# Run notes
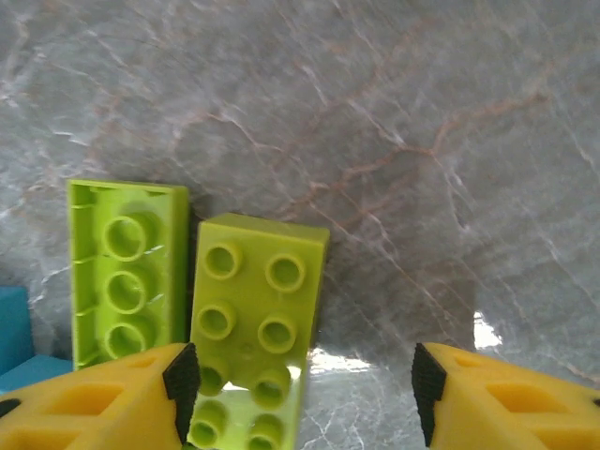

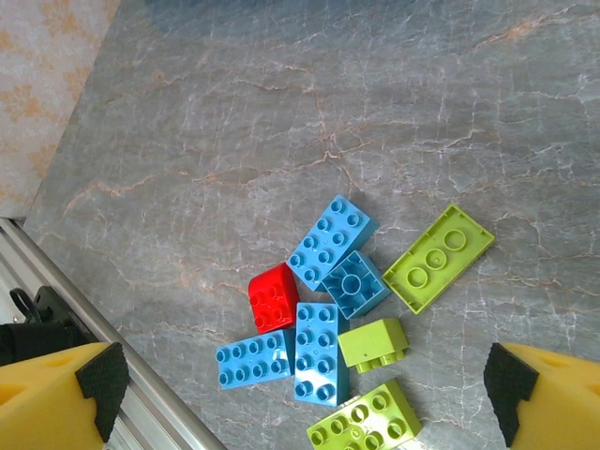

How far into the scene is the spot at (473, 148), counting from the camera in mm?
236
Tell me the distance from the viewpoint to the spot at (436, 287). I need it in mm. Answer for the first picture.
104
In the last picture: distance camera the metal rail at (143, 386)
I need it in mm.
340
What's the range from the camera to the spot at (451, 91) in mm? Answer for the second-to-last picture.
95
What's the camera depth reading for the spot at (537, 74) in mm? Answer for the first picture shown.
92
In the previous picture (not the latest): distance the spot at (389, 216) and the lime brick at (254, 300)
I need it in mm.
43
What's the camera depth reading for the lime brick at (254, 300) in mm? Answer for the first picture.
93
